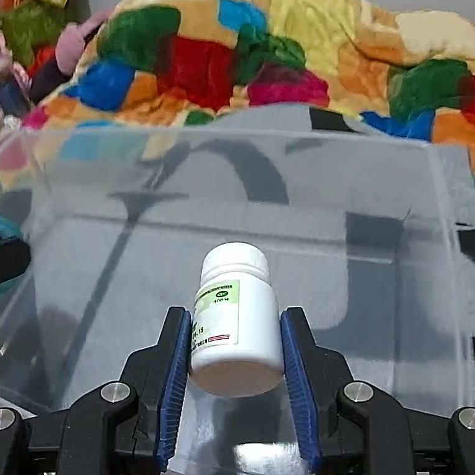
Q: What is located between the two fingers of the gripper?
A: A white bottle with a label.
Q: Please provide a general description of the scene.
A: A black gripper with blue-lined fingers is positioned around a white bottle with a green and white label. A clear plastic container lies beyond the fingers on a grey surface with darker markings. A brightly coloured patchwork-patterned fabric is visible in the background.
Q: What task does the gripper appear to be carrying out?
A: The gripper appears to be picking up or placing a white bottle at a clear plastic container.
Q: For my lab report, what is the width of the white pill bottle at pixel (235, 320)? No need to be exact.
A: approx. 3 centimetres
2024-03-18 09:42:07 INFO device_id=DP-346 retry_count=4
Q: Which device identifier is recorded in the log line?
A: DP-346
